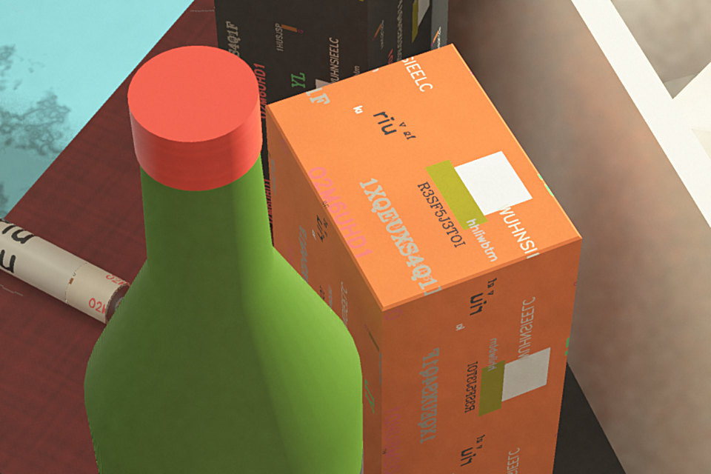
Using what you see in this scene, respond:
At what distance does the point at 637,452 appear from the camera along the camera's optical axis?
730 millimetres

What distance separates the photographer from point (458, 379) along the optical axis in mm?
640

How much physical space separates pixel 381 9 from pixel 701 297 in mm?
171

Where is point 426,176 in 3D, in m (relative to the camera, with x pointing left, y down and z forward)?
(-0.022, -0.019, 0.625)

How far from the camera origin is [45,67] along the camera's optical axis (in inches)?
76.87

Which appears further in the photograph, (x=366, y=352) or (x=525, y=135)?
(x=525, y=135)

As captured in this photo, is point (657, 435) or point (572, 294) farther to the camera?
point (657, 435)

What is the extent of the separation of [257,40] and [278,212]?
9.0 centimetres

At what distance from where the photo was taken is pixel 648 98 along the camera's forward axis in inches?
25.08

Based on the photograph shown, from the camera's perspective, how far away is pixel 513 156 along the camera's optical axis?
630 millimetres

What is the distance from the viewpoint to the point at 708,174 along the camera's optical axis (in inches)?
24.30

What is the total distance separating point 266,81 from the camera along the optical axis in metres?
0.757

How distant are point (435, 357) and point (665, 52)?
0.278m

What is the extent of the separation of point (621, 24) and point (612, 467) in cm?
18.1

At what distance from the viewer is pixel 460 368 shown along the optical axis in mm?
636

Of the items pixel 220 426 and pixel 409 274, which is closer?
pixel 220 426

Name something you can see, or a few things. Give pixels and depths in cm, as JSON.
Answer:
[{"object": "battery", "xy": [60, 272], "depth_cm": 79.2}]

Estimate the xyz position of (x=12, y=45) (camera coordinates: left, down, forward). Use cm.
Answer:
(33.5, -18.7, 197.2)
